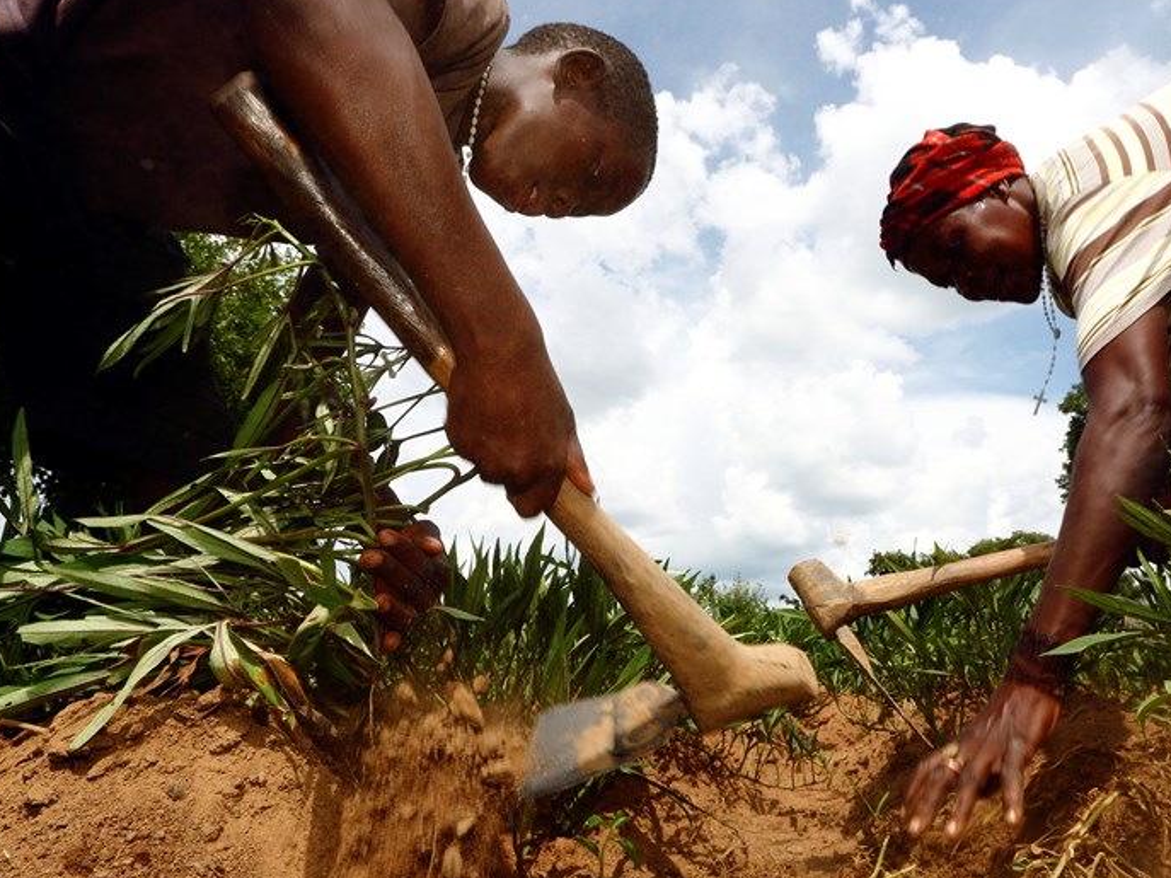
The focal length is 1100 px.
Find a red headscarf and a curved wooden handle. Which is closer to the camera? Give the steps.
Red headscarf: pixel (941, 179), depth ~ 136.7 cm
Curved wooden handle: pixel (575, 515), depth ~ 92.3 cm
Comparison: 92.3 < 136.7
Closer to the camera: curved wooden handle
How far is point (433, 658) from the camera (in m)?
0.937
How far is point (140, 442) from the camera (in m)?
1.180
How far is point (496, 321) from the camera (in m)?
0.849
